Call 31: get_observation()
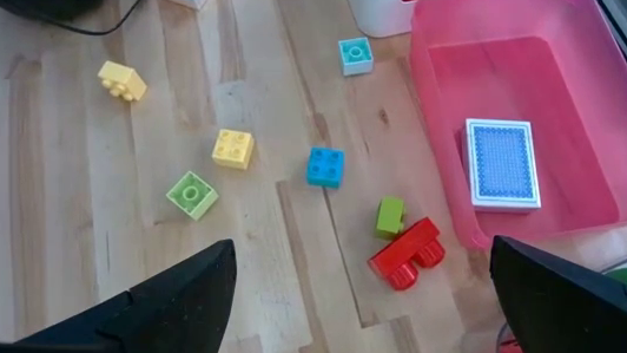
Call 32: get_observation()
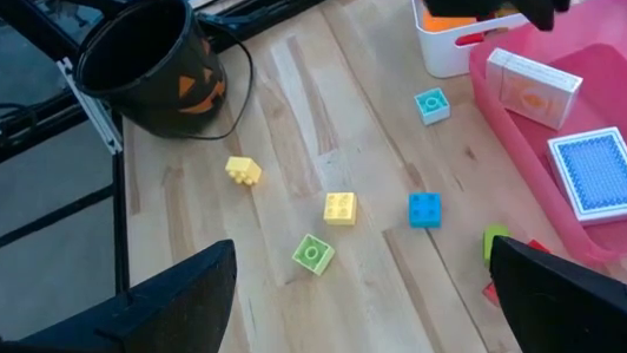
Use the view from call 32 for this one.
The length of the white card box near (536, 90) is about 9.3 cm.
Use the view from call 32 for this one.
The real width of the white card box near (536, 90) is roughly 6.0 cm.
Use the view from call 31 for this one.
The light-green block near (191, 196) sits 35.9 cm from the camera.
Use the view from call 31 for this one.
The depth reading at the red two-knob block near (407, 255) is 32.7 cm.
